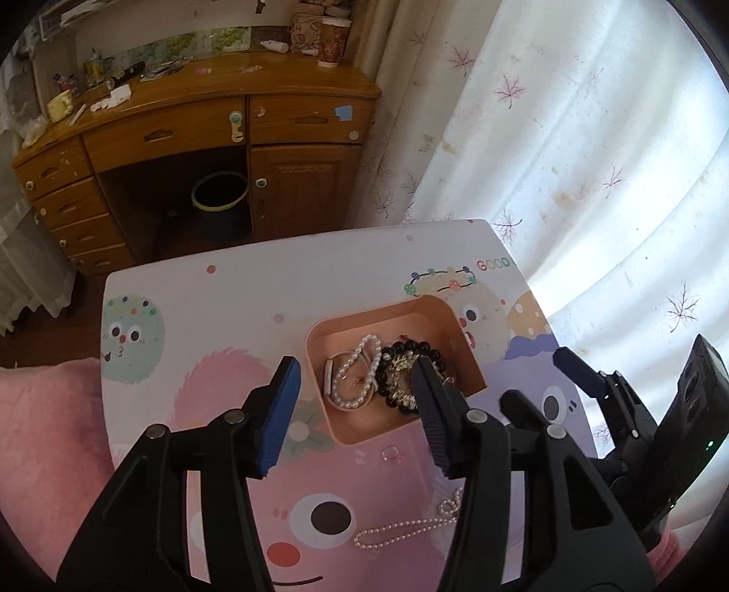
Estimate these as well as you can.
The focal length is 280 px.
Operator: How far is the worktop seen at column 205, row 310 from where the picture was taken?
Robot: About 30.3 centimeters
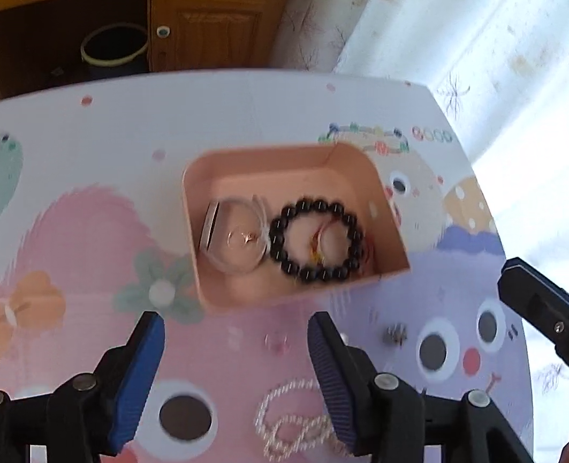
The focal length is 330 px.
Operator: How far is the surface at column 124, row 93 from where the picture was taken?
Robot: About 30.8 centimeters
